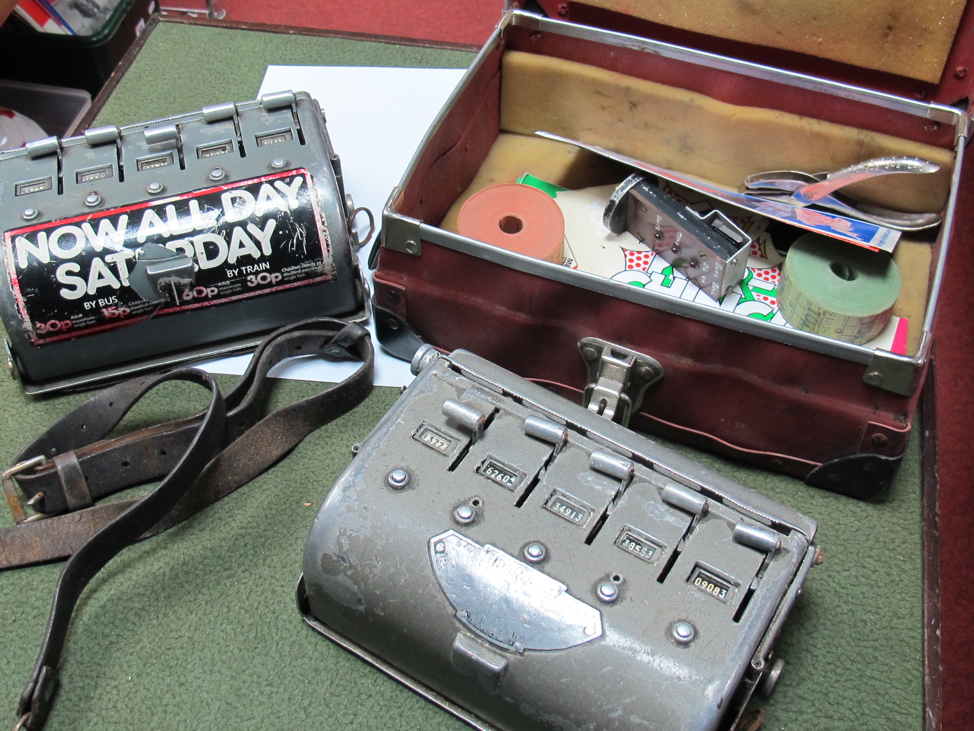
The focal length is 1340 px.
teleop here, will the case latch clasp fit between the pads at 2.3 inches open? Reply YES or NO.

YES

I'm curious how wide the green ticket roll at (837,289) is. I need it in inches. Roughly is fine. Say it as you would aloud.

three inches

Of the white paper sheet and the green ticket roll at (837,289), which lies nearer to the camera?

the green ticket roll

How far does the camera sit from the case latch clasp? I need it in inches. Roughly is fine. Say it as you would aloud.

thirty inches

